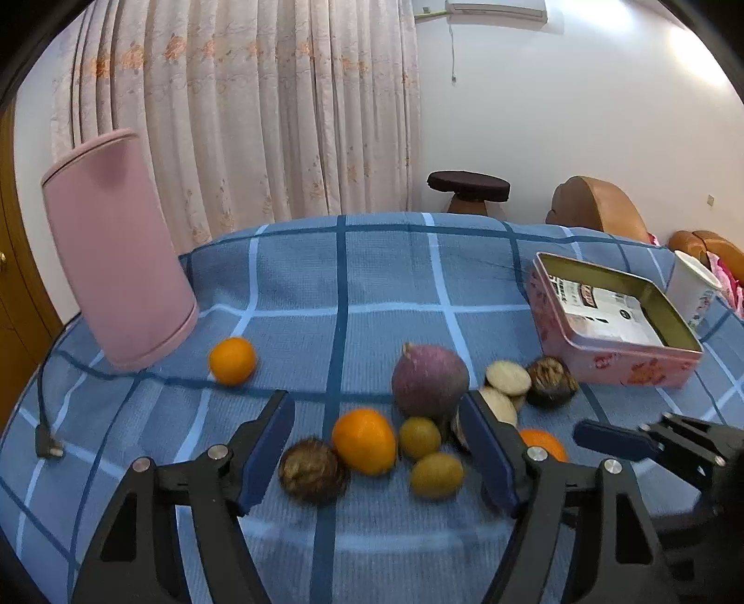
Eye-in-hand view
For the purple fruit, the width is 4.6 centimetres.
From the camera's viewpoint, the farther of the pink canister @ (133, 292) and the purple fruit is the pink canister.
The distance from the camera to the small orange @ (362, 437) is 14.4 centimetres.
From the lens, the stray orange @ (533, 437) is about 13.0 centimetres away.
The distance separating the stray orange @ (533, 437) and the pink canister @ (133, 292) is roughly 33.0 centimetres.
